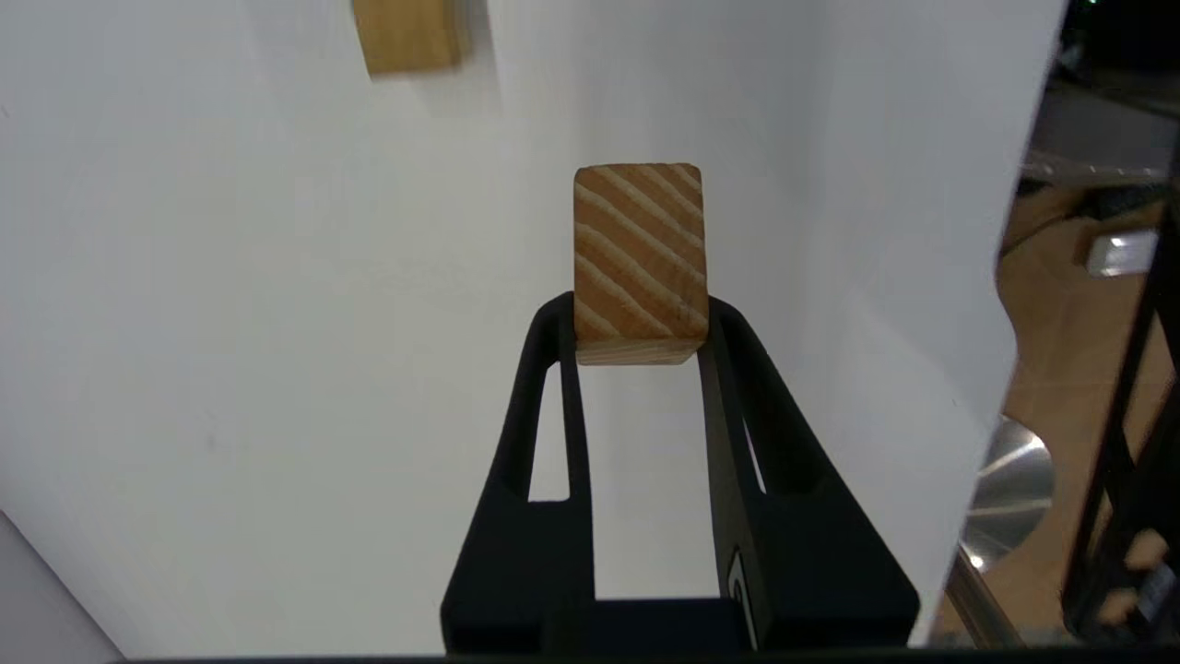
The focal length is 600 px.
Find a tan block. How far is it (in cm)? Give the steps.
Pixel: (406, 32)
Edges: (359, 37), (466, 37)
Size in pixels = 466 - 359 = 107 px
Actual size ≈ 3.4 cm
Distance from the camera = focal length × actual size / size in pixels = 600 × 3.4 / 107 = 19.1 cm
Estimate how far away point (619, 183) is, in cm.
11.0
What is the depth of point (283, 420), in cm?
32.8
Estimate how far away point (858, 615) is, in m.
0.07
